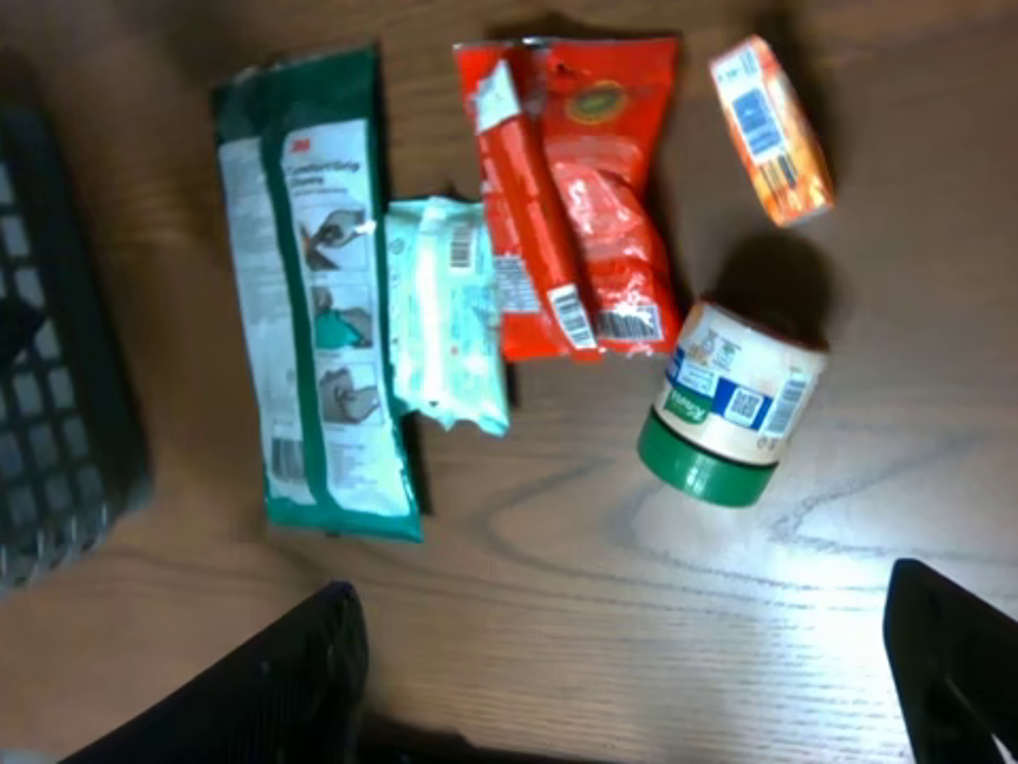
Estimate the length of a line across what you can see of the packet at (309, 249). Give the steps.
True size ~ 29.8 cm
Edge pixels: (292, 62), (336, 531)
Size in pixels = sqrt((336 - 292)**2 + (531 - 62)**2) = 471 px
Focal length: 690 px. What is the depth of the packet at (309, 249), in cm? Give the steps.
Depth = focal length * true size / size in pixels = 690 * 29.8 / 471 = 43.7 cm
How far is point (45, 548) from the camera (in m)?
0.46
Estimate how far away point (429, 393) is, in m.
0.40
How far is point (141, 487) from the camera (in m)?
0.54
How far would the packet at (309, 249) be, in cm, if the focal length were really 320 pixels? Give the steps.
Depth = focal length * true size / size in pixels = 320 * 29.8 / 471 = 20.2 cm
